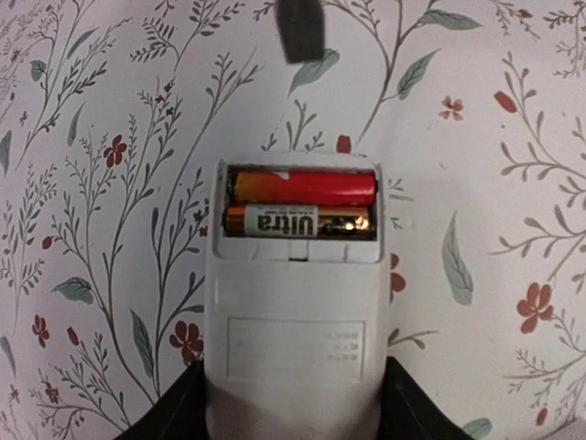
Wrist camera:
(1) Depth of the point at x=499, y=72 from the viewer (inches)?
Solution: 3.9 in
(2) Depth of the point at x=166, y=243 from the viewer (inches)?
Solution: 4.5 in
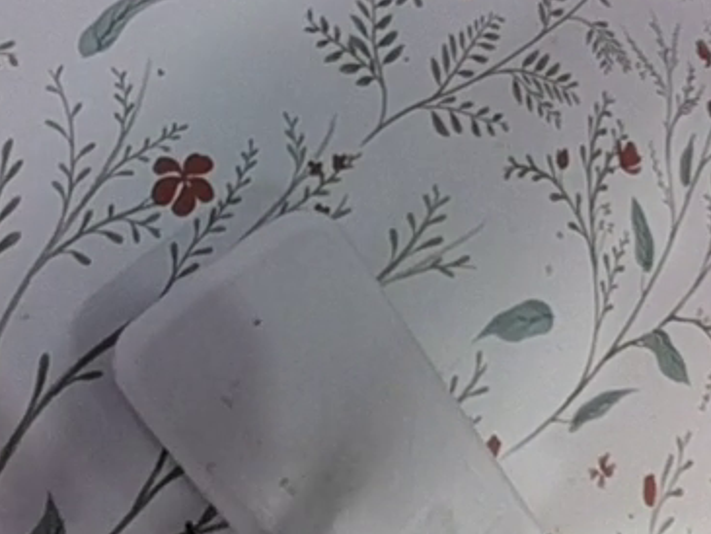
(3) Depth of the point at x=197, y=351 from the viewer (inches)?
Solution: 4.6 in
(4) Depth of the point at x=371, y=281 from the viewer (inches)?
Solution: 5.3 in
